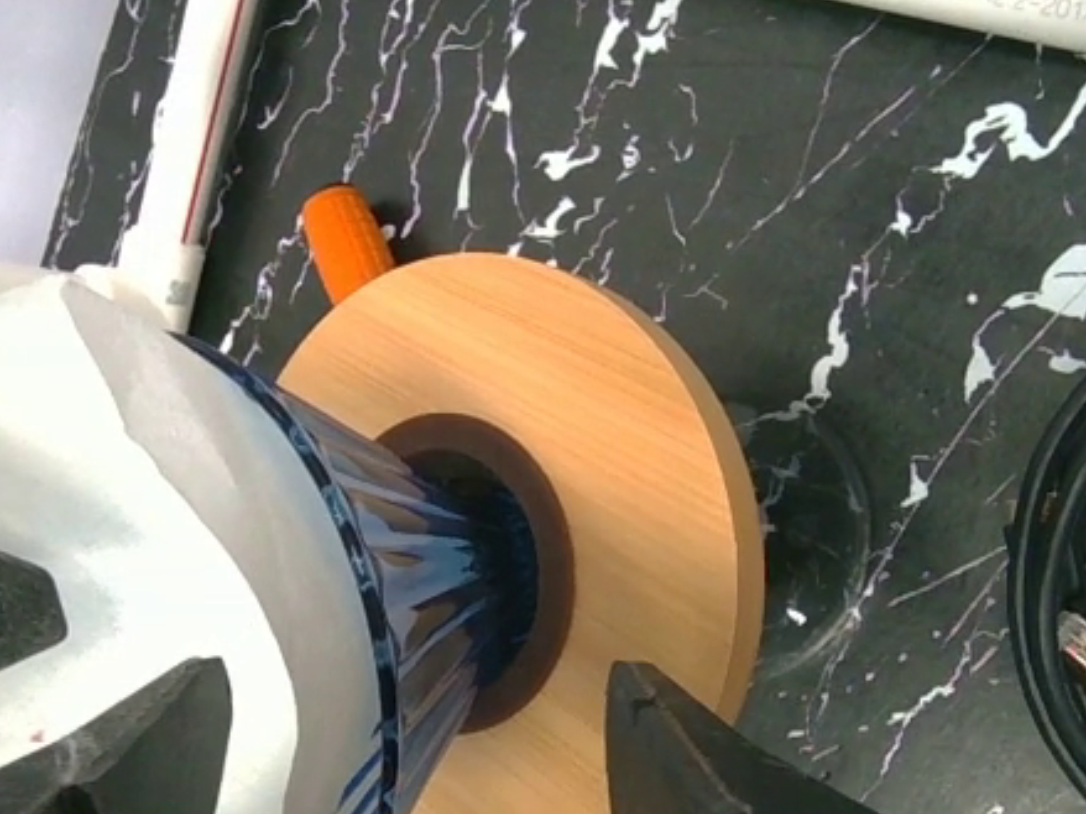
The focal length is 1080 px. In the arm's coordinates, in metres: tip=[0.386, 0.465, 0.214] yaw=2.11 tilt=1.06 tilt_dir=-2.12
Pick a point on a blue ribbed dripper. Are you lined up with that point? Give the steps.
Blue ribbed dripper: at (436, 543)
Spot straight below the gripper: (407, 682)
Gap right in the image: about -0.008 m (measured parallel to the ground, though from here the point appears right of the landing spot)
Gap up in the image: about 0.019 m
Image right, in the arm's axes = (cos(yaw), sin(yaw)) = (cos(2.11), sin(2.11)) = (-0.513, 0.858)
Image up, in the arm's axes = (-sin(yaw), cos(yaw)) = (-0.858, -0.513)
Move = gap right * image right + gap up * image up = -0.008 * (-0.513, 0.858) + 0.019 * (-0.858, -0.513) = (-0.012, -0.017) m
Goal = tip + move = (0.386, 0.465) + (-0.012, -0.017) = (0.374, 0.448) m
Length of the move = sqrt((-0.012)^2 + (-0.017)^2) = 0.021 m
Lined up (within 0.02 m)? 0.021 >= 0.02, so no
